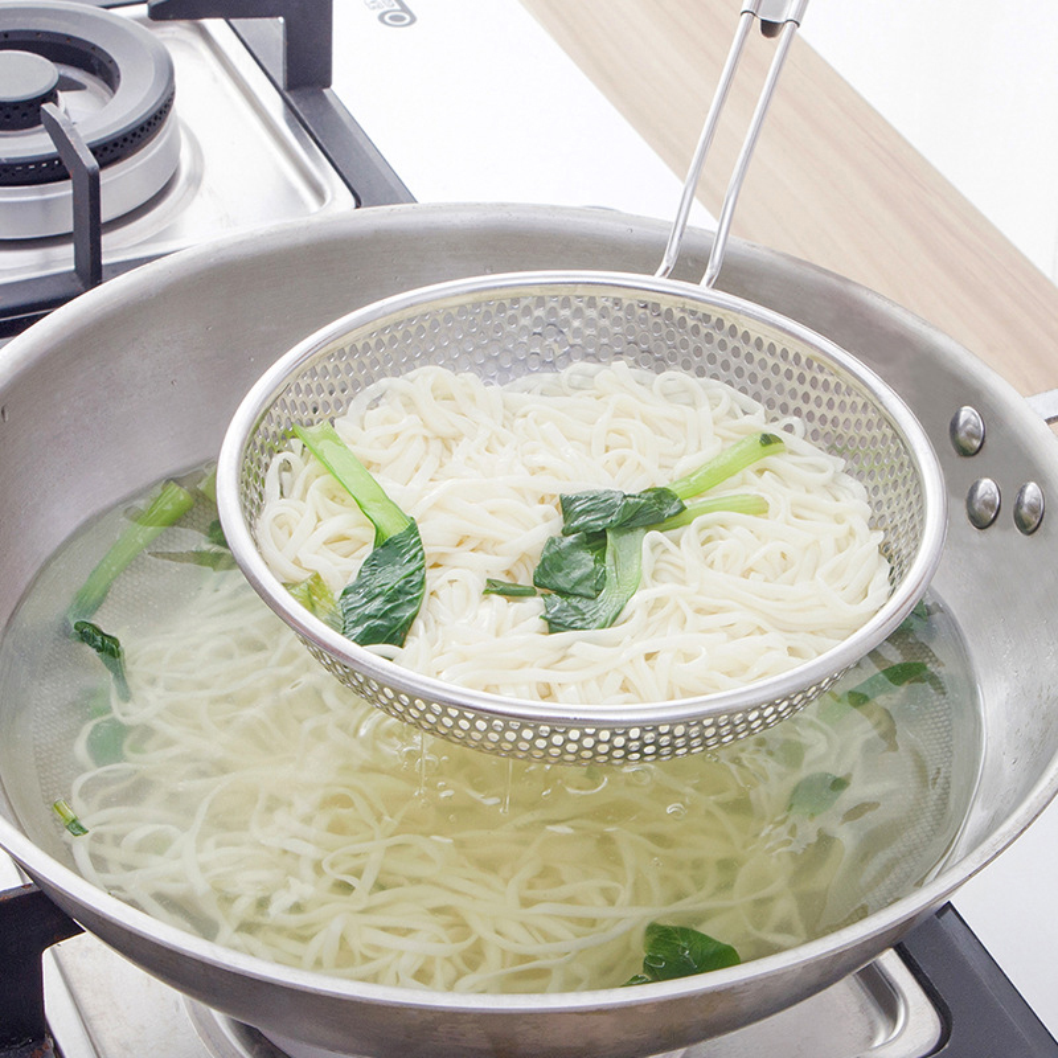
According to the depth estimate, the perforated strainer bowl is 617mm from the camera.
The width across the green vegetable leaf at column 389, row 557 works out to 27mm.
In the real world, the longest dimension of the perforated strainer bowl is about 210mm.
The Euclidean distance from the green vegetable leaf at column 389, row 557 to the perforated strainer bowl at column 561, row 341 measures 105mm.
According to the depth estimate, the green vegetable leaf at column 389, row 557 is 551mm from the camera.
